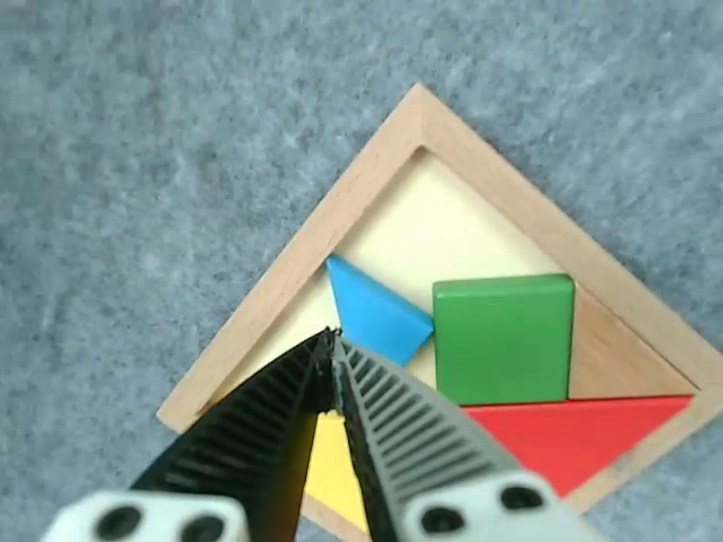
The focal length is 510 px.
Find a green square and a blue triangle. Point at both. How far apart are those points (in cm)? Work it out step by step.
Green square: pixel (503, 340), depth ~ 13.7 cm
Blue triangle: pixel (379, 317), depth ~ 13.7 cm
Gap across the image ~ 3.4 cm
Depth gap = 13.7 - 13.7 = 0.0 cm
Distance = sqrt(gap across the image**2 + depth gap**2) = sqrt(3.4**2 + 0.0**2) = 3.4 cm
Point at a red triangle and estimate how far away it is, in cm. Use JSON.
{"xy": [576, 434], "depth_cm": 14.5}
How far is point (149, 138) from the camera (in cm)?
13.3
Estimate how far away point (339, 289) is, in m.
0.135
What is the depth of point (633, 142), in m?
0.126
